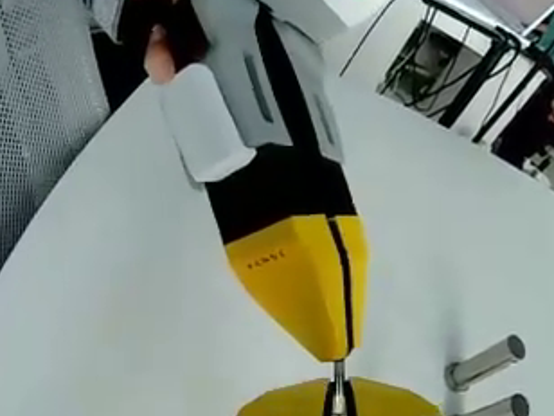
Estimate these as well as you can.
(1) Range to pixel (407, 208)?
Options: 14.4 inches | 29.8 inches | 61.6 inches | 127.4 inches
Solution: 14.4 inches
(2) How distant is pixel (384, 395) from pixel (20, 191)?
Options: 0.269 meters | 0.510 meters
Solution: 0.269 meters
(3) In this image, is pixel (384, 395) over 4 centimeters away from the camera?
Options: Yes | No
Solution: Yes
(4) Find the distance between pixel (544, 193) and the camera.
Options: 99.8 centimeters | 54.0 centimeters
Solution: 54.0 centimeters
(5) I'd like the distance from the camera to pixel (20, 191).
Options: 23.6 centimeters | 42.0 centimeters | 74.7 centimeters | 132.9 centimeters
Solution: 23.6 centimeters
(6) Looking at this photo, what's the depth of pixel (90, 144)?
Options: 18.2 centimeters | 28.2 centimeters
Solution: 28.2 centimeters
